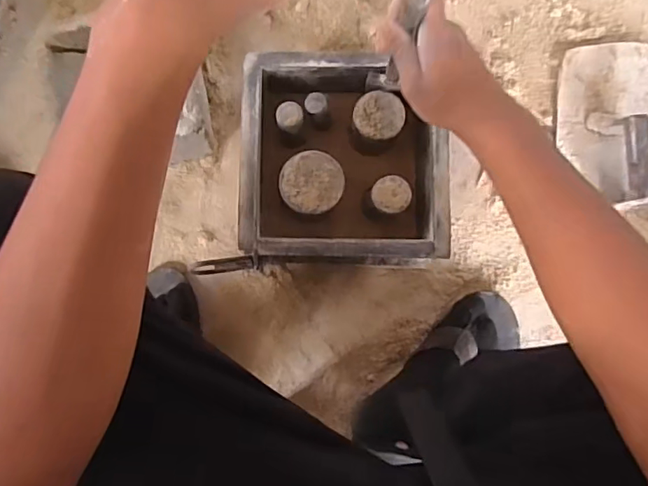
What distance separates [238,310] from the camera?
2.325ft

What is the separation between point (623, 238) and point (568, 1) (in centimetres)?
53.9

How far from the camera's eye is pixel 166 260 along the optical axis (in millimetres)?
696

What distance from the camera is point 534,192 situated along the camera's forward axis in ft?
1.303

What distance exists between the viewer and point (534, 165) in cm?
40.0

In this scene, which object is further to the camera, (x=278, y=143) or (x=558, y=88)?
(x=558, y=88)

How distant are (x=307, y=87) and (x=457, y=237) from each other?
0.287 meters

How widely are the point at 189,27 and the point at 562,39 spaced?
698 mm

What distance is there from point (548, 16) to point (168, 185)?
0.580 m

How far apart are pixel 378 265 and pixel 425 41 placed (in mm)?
337

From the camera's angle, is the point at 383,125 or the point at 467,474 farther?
the point at 383,125

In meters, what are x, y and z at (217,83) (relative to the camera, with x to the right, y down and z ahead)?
(-0.153, -0.227, 0.710)

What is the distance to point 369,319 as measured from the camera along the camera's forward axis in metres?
0.712

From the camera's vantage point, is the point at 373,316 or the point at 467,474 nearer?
the point at 467,474

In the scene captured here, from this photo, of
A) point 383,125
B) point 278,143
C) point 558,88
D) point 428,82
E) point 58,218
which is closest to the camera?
point 58,218

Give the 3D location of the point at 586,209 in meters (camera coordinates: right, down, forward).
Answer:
(0.175, -0.023, 0.375)

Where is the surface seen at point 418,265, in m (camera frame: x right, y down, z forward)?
(0.122, 0.029, 0.706)

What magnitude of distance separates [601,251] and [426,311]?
369mm

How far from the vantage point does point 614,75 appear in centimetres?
74.2

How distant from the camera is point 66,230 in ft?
0.643

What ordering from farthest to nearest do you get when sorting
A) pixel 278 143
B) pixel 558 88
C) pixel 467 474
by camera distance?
1. pixel 558 88
2. pixel 278 143
3. pixel 467 474

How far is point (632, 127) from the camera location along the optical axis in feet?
2.233

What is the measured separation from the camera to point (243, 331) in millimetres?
715
